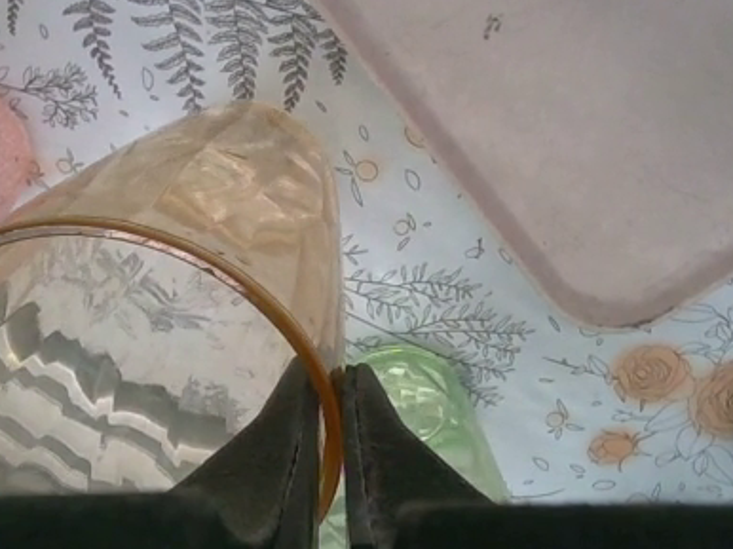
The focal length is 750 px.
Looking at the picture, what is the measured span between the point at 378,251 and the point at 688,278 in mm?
121

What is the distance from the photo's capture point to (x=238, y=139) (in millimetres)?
234

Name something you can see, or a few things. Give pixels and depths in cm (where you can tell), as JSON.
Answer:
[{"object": "beige tray", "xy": [642, 37], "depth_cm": 26.0}, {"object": "amber glass", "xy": [124, 339]}, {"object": "green glass", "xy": [439, 418]}]

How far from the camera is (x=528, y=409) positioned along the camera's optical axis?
0.323 m

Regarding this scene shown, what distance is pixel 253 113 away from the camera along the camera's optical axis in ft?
0.873

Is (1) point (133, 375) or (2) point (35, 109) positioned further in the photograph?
(2) point (35, 109)

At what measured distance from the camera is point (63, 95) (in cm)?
27.5

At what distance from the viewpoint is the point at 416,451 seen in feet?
0.316

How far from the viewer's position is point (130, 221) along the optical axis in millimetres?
122

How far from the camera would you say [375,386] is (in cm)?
12.6

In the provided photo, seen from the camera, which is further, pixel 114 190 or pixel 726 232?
pixel 726 232

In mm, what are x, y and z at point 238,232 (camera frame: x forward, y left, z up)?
(144, 25, 8)

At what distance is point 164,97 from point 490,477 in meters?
0.206

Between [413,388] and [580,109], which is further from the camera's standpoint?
[413,388]

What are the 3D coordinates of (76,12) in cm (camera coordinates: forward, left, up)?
(26.3, 10.4, 9.4)

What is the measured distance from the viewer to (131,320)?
181mm

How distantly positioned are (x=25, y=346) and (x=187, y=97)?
5.50 inches

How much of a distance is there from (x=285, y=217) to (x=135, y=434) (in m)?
0.061
